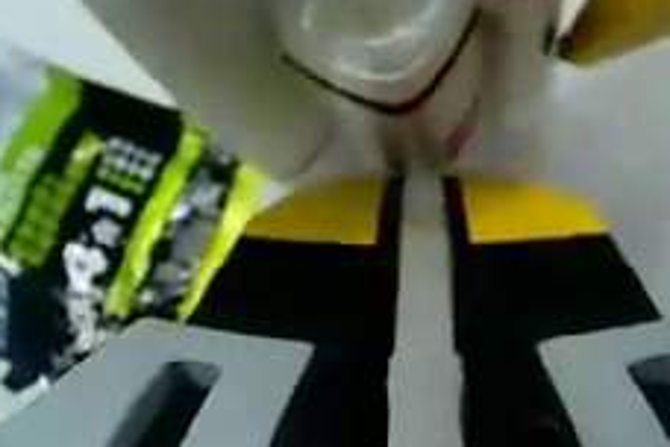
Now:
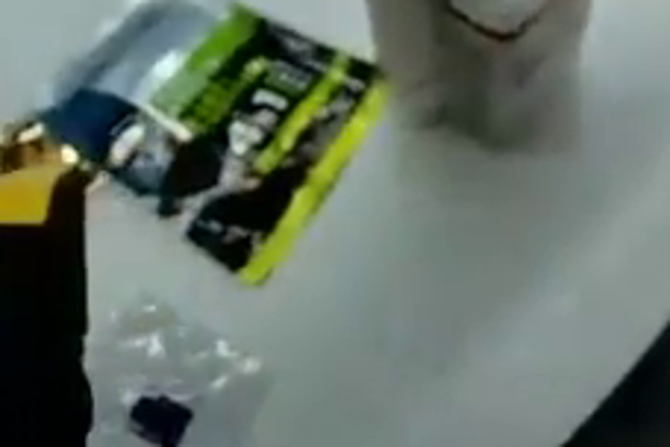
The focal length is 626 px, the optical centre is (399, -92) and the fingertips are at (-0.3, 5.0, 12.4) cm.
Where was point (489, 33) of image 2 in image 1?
[373, 104]
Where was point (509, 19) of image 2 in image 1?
[401, 70]
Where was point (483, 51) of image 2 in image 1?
[377, 127]
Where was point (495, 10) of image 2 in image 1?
[367, 59]
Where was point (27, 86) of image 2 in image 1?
out of view
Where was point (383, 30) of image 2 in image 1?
[192, 102]
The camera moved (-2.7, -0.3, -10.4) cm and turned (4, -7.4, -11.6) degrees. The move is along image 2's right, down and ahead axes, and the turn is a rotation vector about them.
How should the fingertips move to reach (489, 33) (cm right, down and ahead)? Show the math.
Match in image 1: (373, 104)
Lens distortion: small
Without the rotation = (373, 104) rotated by (-4, 7.4, 11.6) degrees = (409, 151)
Shift in y = 151 - 33 = 118 px
Pixels from centre = 151 - (-92) = 243 px
Depth = (focal length × move down - pixels from centre × move ahead) / shift = (626 × (-0.3) - 243 × (-10.4)) / 118 = (-187.8 - (-2527.2)) / 118 = 2339.4 / 118 = 19.8 cm
Right of the camera = (x - centre x) × depth / focal length = (489 - 399) × 19.8 / 626 = 2.8 cm
Down from the camera = (y - centre y) × depth / focal length = (33 - (-92)) × 19.8 / 626 = 4.0 cm
Offset = (right, down, depth) - fingertips = (2.8, 4.0, 19.8) - (-0.3, 5.0, 12.4) = (3.1, -1.0, 7.4) cm
Would the fingertips close on that exact spot? no
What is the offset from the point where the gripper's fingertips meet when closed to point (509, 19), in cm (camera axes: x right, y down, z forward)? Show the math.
Match in image 1: (401, 70)
Lens distortion: small
Without the rotation = (401, 70) rotated by (-4, 7.4, 11.6) degrees = (445, 124)
Shift in y = 124 - 19 = 105 px
Pixels from centre = 124 - (-92) = 216 px
Depth = (focal length × move down - pixels from centre × move ahead) / shift = (626 × (-0.3) - 216 × (-10.4)) / 105 = (-187.8 - (-2246.4)) / 105 = 2058.6 / 105 = 19.6 cm
Right of the camera = (x - centre x) × depth / focal length = (509 - 399) × 19.6 / 626 = 3.4 cm
Down from the camera = (y - centre y) × depth / focal length = (19 - (-92)) × 19.6 / 626 = 3.5 cm
Offset = (right, down, depth) - fingertips = (3.4, 3.5, 19.6) - (-0.3, 5.0, 12.4) = (3.7, -1.5, 7.2) cm
Would the fingertips close on that exact spot? no
